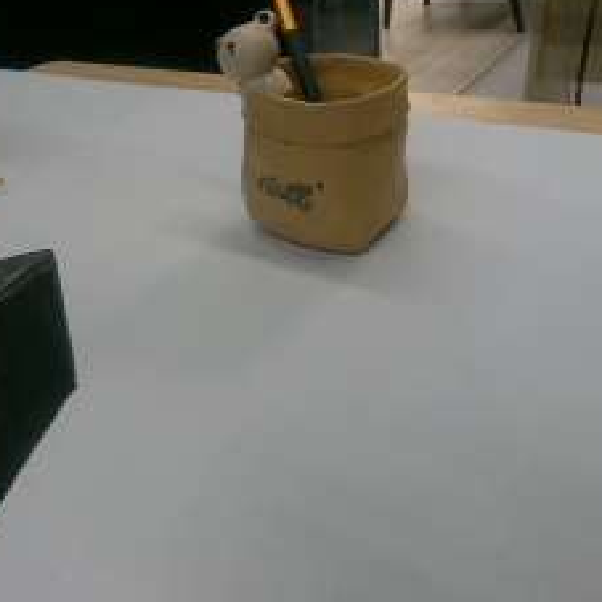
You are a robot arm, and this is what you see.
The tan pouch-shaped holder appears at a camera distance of twenty-six centimetres.
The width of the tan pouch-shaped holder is eight centimetres.
